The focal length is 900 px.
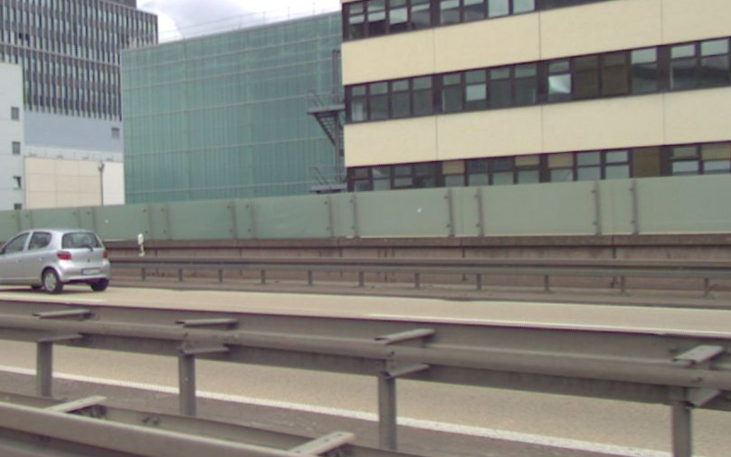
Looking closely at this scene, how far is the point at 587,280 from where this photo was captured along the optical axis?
61.4 feet

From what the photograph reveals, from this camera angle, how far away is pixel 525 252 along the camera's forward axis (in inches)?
760

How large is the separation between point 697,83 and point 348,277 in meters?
32.9

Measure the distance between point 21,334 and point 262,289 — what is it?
13729 mm

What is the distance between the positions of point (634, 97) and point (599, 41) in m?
2.94

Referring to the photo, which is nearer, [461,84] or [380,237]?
[380,237]

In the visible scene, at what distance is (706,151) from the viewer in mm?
41768

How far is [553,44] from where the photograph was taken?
44010 mm

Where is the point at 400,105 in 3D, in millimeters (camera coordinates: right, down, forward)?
(1760, -6692, 51999)

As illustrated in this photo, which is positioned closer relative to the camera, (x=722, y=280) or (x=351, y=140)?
(x=722, y=280)

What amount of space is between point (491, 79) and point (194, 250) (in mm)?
25165

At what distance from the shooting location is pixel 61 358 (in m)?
8.51

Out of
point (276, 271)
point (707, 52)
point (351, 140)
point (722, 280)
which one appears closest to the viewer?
point (722, 280)

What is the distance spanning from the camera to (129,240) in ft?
64.7

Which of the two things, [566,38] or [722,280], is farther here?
[566,38]

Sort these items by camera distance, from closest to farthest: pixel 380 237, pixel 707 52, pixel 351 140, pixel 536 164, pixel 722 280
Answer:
1. pixel 722 280
2. pixel 380 237
3. pixel 707 52
4. pixel 536 164
5. pixel 351 140

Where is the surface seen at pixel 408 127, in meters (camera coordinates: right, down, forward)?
(1.97, -4.94, 46.89)

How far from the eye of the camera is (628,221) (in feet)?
60.3

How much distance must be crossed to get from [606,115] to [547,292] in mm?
27088

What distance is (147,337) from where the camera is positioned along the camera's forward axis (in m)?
5.94

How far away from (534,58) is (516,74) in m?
1.06

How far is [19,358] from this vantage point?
853 centimetres

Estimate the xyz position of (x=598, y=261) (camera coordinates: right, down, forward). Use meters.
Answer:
(3.98, 0.56, 17.19)
